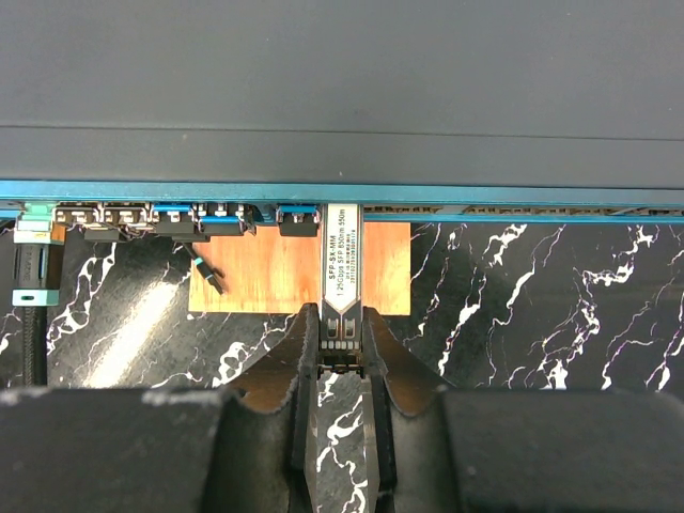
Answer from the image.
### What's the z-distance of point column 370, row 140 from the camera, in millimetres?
approximately 125 millimetres

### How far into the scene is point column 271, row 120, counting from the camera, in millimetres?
approximately 123 millimetres

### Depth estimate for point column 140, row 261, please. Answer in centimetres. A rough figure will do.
approximately 42 centimetres

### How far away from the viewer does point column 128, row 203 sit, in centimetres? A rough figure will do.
approximately 13 centimetres

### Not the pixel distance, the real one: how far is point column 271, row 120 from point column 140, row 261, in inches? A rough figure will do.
approximately 14 inches

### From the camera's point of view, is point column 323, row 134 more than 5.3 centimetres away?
yes

